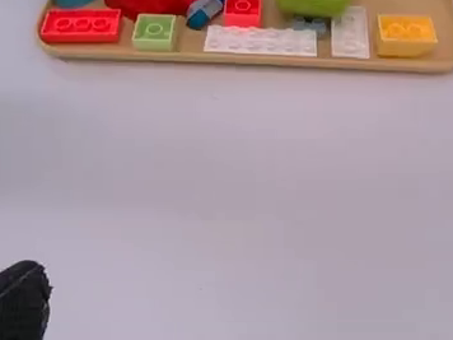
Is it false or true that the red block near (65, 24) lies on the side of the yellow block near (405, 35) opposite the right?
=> true
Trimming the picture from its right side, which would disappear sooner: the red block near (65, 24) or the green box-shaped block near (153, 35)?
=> the green box-shaped block
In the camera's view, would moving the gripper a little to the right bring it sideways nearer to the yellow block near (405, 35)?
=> yes
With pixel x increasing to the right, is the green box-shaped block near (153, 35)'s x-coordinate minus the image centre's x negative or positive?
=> negative
